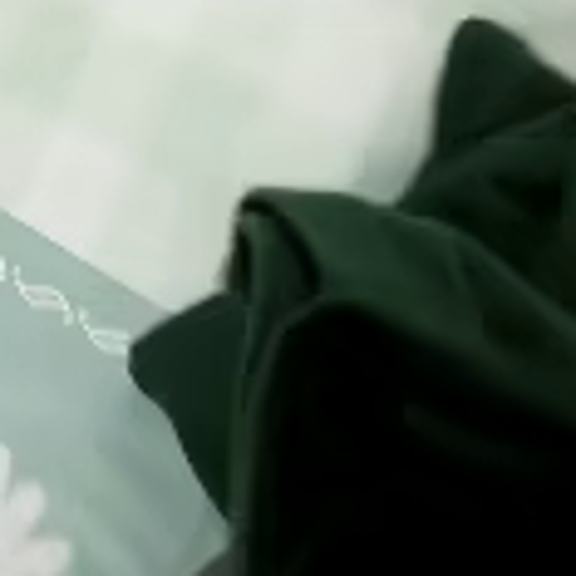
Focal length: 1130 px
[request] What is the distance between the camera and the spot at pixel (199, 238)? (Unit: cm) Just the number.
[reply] 37.3
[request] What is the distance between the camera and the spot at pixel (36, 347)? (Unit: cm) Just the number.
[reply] 40.2
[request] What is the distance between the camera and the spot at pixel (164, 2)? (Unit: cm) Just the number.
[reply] 40.0
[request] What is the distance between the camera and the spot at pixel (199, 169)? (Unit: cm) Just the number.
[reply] 37.8
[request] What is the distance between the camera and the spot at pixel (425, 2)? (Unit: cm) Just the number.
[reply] 34.6
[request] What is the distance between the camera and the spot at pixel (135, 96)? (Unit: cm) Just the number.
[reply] 39.8
